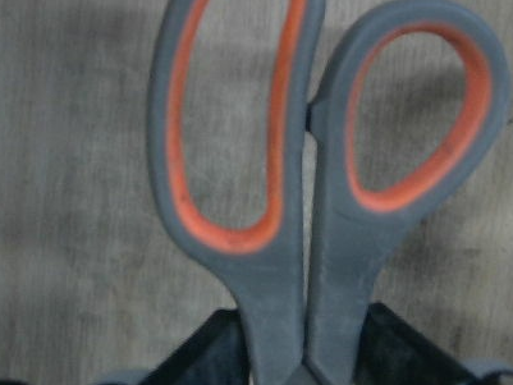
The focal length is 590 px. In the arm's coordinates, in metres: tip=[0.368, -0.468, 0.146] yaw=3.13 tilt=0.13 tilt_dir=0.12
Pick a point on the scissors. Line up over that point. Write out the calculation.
Scissors: at (278, 305)
Where the gripper would land: (297, 326)
Gap right in the image ≈ -0.002 m
Gap up in the image ≈ 0.017 m
Image right, in the arm's axes = (cos(yaw), sin(yaw)) = (cos(3.13), sin(3.13)) = (-1.000, 0.012)
Image up, in the arm's axes = (-sin(yaw), cos(yaw)) = (-0.012, -1.000)
Move = gap right × image right + gap up × image up = -0.002 × (-1.000, 0.012) + 0.017 × (-0.012, -1.000) = (0.002, -0.017) m
Target = tip + move = (0.368, -0.468) + (0.002, -0.017) = (0.370, -0.485) m
Distance to move = √(0.002² + (-0.017)²) = 0.017 m
Lined up before the move (within 0.02 m)? 0.017 < 0.02, so yes
